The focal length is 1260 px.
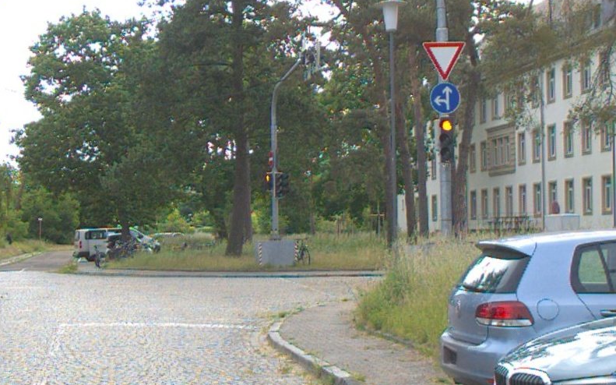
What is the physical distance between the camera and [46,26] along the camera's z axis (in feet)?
216

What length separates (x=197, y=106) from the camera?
4977 cm

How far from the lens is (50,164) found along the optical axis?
6802 cm

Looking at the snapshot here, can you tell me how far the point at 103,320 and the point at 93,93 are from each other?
43.0 m

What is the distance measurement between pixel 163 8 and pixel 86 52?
1250 centimetres

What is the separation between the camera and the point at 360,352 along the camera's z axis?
49.6 ft

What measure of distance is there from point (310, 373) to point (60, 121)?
51.5 meters

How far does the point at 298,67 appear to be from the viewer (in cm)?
4710

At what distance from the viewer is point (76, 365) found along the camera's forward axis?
48.1 feet

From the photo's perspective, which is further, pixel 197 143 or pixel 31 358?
pixel 197 143

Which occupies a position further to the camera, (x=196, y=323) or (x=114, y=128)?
(x=114, y=128)

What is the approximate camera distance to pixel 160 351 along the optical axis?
1669cm

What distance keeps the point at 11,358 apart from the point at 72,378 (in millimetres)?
2520

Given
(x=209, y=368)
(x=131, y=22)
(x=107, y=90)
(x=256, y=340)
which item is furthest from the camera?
(x=107, y=90)

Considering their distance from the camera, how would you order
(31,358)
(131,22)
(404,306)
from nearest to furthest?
(31,358)
(404,306)
(131,22)

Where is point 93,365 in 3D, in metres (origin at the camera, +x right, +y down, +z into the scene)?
(-2.54, 1.96, 14.71)

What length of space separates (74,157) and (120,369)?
56000mm

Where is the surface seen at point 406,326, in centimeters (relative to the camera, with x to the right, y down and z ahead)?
(124, 164, 1626)

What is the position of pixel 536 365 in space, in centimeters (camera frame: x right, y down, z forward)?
(141, 103, 799)

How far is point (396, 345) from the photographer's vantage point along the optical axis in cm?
1581

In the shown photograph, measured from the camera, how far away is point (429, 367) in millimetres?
13389

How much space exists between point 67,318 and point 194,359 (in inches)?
317

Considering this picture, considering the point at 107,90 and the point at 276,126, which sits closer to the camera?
the point at 276,126
